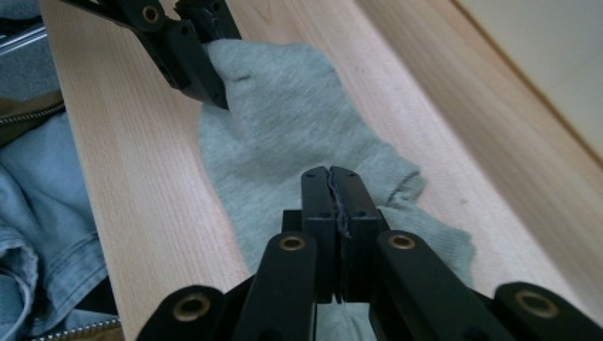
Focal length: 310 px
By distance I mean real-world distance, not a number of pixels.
### Please give distance of pixel <347, 206> from pixel <315, 213>.
0.008 m

### Estimate, in the real 3D scene, the distance from pixel <528, 46> to pixel <162, 85>.
0.181 m

### How much farther away does pixel <40, 178> sit than pixel <528, 46>?
0.097 m

